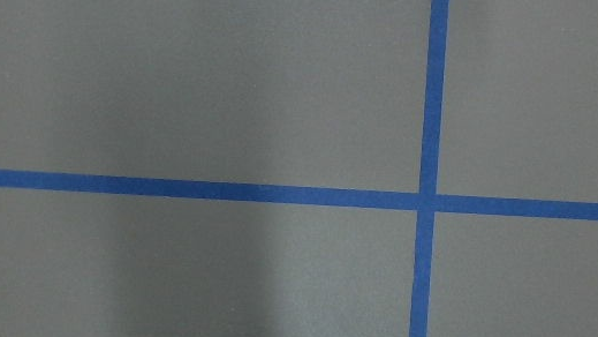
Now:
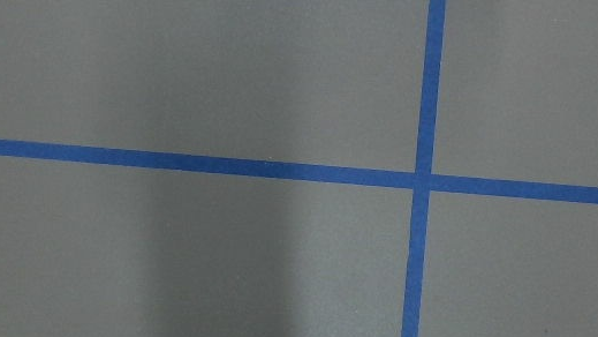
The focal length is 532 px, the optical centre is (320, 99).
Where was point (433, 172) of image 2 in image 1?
[438, 192]
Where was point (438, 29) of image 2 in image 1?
[440, 41]
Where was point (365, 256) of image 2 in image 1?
[368, 283]
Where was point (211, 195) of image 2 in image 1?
[201, 223]
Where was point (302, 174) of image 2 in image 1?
[299, 198]
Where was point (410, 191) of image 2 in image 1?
[414, 212]
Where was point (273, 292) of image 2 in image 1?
[270, 324]
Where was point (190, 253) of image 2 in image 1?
[180, 285]
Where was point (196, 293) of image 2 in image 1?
[187, 328]
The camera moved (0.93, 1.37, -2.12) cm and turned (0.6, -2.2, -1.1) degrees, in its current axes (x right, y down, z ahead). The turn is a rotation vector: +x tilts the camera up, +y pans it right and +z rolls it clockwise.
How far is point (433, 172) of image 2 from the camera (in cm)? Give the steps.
Same point in image 1: (438, 192)
Lens distortion: small
With the camera's turn undone = (438, 192) rotated by (-0.6, 2.2, 1.1) degrees = (458, 201)
Shift in y = 201 - 172 = 29 px
Pixels from centre = 201 - 99 = 102 px
Depth = (focal length * move down - pixels from centre * move ahead) / shift = (532 * 1.37 - 102 * (-2.12)) / 29 = (728.84 - (-216.24)) / 29 = 945.08 / 29 = 32.6 cm
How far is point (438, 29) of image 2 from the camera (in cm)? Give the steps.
Same point in image 1: (440, 41)
Lens distortion: small
With the camera's turn undone = (440, 41) rotated by (-0.6, 2.2, 1.1) degrees = (463, 49)
Shift in x = 463 - 438 = 25 px
Pixels from centre = 463 - 320 = 143 px
Depth = (focal length * move right - pixels from centre * move ahead) / shift = (532 * 0.93 - 143 * (-2.12)) / 25 = (494.76 - (-303.16)) / 25 = 797.92 / 25 = 31.9 cm
